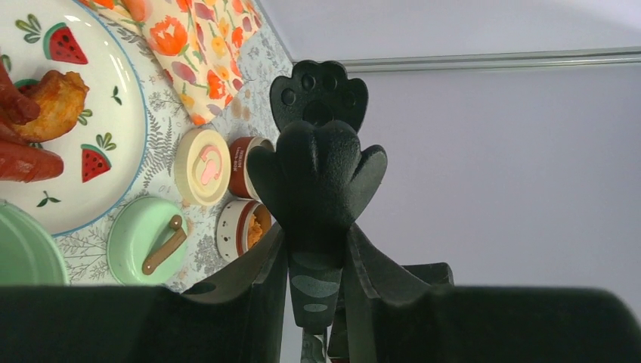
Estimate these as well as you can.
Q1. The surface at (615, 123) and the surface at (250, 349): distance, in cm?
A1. 98.4 centimeters

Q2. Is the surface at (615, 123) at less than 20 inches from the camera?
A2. No

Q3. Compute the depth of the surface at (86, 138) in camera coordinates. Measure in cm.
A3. 30.6 centimeters

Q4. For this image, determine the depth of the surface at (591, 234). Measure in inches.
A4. 27.8 inches

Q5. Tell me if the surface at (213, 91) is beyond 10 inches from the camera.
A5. Yes

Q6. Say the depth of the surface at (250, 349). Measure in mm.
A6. 60 millimeters

